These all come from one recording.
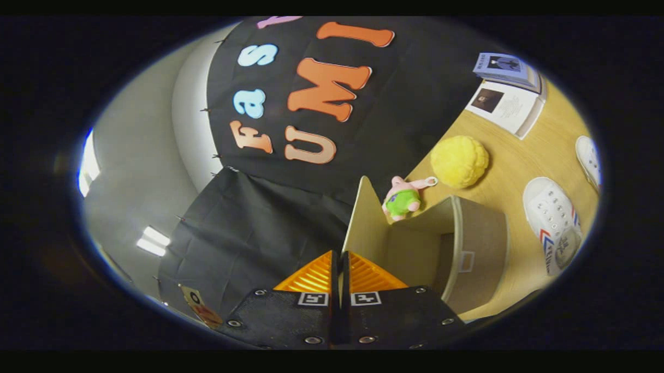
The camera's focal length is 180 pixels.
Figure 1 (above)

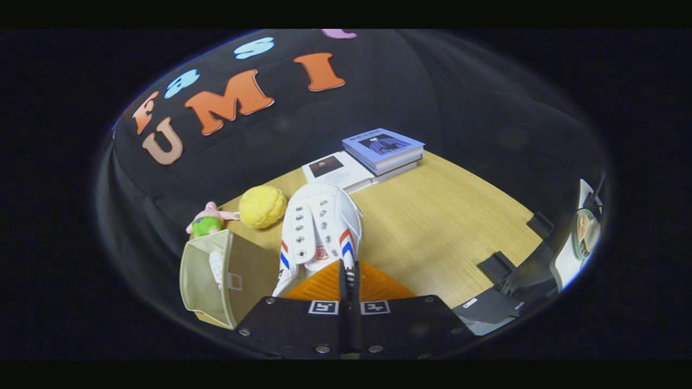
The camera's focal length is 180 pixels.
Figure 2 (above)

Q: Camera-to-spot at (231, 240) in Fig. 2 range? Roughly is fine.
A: That's 0.26m.
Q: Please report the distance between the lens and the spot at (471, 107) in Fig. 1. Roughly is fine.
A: It's about 0.40m away.
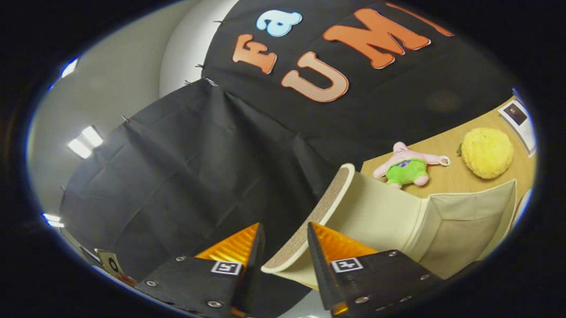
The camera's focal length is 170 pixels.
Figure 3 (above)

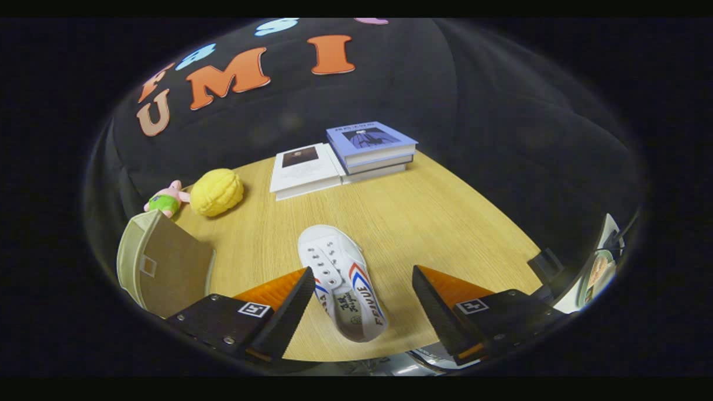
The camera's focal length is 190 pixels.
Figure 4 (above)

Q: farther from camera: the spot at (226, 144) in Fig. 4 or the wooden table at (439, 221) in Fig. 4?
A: The more distant is the spot at (226, 144) in Fig. 4.
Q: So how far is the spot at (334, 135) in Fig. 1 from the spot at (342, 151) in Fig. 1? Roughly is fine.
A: It's about 0.12m.
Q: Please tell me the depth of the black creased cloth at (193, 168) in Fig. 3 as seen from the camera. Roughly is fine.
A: I'd say 0.75m.
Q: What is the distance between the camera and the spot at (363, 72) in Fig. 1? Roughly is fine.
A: I'd estimate 0.58m.
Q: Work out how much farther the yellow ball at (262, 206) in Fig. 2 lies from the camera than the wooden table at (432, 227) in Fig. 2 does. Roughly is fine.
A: Roughly 0.09m.
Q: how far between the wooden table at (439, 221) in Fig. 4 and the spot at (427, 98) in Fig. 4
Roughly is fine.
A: Best guess: 0.78m.
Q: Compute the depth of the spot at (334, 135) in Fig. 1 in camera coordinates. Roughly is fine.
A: Roughly 0.87m from the viewpoint.
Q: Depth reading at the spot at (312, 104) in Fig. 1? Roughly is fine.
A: Around 0.76m.
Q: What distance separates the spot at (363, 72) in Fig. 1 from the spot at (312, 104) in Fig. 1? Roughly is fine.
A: Somewhere around 0.29m.
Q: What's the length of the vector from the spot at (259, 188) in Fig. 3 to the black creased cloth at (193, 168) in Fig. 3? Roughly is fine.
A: Around 0.35m.
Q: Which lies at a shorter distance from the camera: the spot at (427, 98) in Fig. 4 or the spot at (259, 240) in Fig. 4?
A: The spot at (259, 240) in Fig. 4, I think.
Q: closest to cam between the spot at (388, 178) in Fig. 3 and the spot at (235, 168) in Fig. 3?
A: Going with the spot at (388, 178) in Fig. 3.
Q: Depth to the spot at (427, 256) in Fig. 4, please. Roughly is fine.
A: Maybe 0.26m.
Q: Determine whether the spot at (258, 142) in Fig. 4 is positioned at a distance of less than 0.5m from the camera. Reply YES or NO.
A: NO
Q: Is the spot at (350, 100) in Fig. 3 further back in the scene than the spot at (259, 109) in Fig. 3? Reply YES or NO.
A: NO
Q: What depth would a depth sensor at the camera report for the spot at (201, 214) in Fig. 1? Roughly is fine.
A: It's about 0.93m away.
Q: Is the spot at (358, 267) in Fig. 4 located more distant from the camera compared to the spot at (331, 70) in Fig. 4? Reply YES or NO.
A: NO
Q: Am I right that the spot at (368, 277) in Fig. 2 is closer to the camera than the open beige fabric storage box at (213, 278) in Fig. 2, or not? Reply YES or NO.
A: YES
